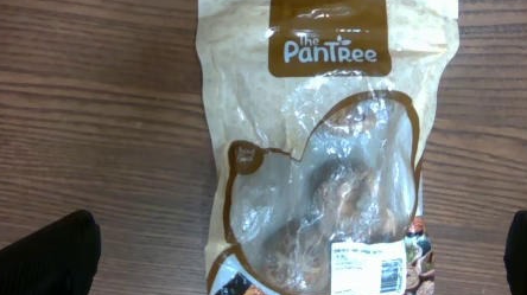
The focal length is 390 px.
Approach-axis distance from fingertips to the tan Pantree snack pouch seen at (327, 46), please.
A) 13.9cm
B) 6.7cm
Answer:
A
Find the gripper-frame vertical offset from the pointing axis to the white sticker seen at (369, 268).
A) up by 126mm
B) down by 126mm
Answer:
B
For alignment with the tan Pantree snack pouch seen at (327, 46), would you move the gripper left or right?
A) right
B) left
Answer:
A
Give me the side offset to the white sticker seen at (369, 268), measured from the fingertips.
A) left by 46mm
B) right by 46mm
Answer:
B
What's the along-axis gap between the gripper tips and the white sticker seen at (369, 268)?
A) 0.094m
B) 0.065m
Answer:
A
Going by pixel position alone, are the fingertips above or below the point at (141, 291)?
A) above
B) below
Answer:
A
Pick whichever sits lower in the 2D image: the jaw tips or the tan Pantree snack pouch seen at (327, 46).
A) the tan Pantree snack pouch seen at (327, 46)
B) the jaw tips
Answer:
B
